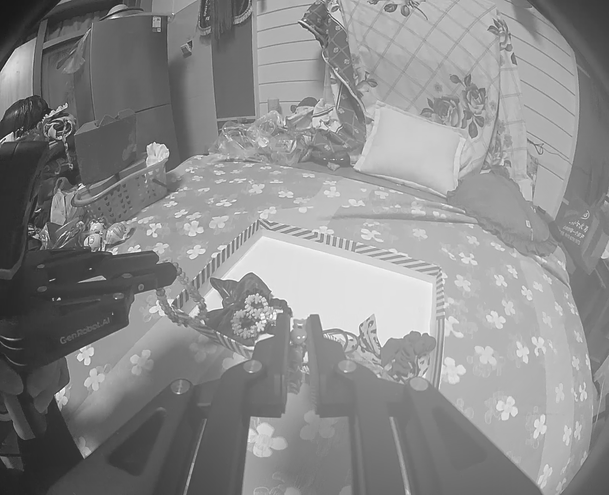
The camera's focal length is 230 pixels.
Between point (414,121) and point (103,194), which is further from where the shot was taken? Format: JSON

{"result": "point (414,121)"}

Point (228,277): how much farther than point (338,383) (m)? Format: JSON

{"result_m": 0.283}

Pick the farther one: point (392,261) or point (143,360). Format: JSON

{"result": "point (392,261)"}

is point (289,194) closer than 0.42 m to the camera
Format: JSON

{"result": false}

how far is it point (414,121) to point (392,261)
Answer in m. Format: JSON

{"result_m": 0.779}

